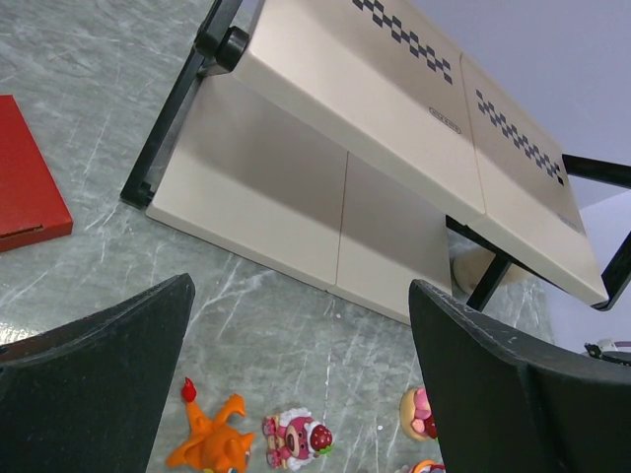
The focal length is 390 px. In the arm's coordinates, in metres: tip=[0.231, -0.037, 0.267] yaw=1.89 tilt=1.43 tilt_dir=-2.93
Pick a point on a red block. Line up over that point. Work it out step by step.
Red block: at (34, 211)
Going straight down, the gripper lands at: (130, 375)
Gap right in the image ≈ -0.108 m
Gap up in the image ≈ 0.112 m
Image right, in the arm's axes = (cos(yaw), sin(yaw)) = (cos(1.89), sin(1.89)) = (-0.314, 0.949)
Image up, in the arm's axes = (-sin(yaw), cos(yaw)) = (-0.949, -0.314)
Move = gap right × image right + gap up × image up = -0.108 × (-0.314, 0.949) + 0.112 × (-0.949, -0.314) = (-0.072, -0.138) m
Goal = tip + move = (0.231, -0.037) + (-0.072, -0.138) = (0.159, -0.175) m
Distance to move = √((-0.072)² + (-0.138)²) = 0.156 m
Already lined up (within 0.02 m)? 0.156 ≥ 0.02, so no
